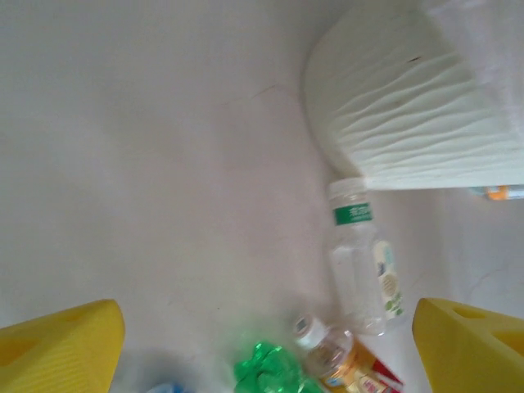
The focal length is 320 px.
hand lateral shift for the bottle at [363, 264]: 100 mm to the right
the bottle at [363, 264] forward distance from tips along the tool axis: 197 mm
